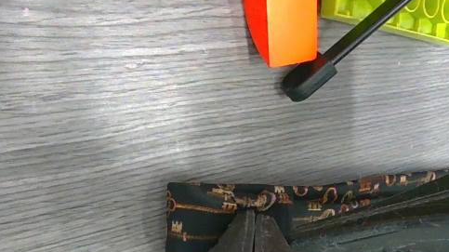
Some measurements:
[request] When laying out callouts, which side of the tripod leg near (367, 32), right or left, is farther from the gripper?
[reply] right
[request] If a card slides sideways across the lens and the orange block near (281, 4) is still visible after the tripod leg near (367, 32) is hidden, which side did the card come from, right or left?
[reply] right
